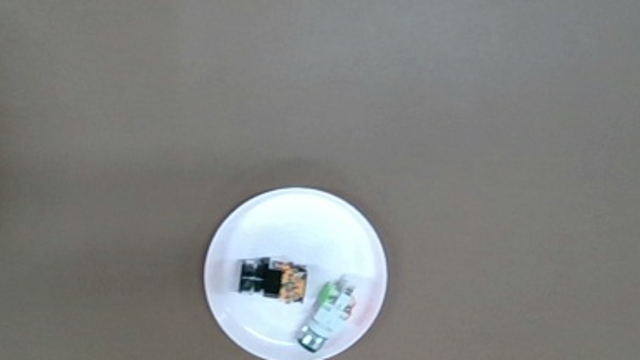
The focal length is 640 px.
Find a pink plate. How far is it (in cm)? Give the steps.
Location: (295, 219)
Endpoints: (203, 276), (387, 276)
Size in the image = 387 - 203 = 184 px
Actual size ~ 18.8 cm
Depth = focal length * actual size / size in the image = 640 * 18.8 / 184 = 65.4 cm
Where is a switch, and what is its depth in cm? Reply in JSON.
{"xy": [272, 281], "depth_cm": 64.0}
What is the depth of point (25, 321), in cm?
66.7
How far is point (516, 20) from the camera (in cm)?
64.6
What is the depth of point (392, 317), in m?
0.679
